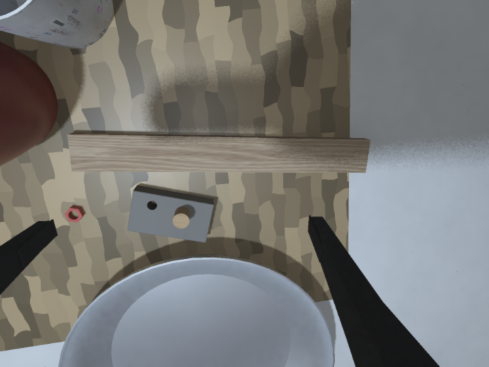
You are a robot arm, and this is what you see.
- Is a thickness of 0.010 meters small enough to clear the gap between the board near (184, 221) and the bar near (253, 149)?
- yep
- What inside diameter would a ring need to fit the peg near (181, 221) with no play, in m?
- around 0.014 meters
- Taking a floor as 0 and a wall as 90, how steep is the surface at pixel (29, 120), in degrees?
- around 86 deg
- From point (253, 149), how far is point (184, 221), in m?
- around 0.085 meters
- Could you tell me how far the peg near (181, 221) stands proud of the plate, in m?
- around 0.017 meters
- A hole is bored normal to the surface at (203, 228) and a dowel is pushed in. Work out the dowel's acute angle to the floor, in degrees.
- around 90 deg
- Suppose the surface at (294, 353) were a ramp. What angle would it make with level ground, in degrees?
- around 25 deg
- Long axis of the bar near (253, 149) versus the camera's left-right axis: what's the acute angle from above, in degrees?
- around 2 deg
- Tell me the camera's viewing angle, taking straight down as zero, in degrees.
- around 18 deg
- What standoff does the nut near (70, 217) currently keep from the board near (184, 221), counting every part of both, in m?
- around 0.041 meters
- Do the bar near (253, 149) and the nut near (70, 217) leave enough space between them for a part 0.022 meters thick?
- yep
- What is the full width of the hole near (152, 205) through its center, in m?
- around 0.009 meters
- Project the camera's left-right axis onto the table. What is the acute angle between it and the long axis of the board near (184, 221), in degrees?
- around 13 deg
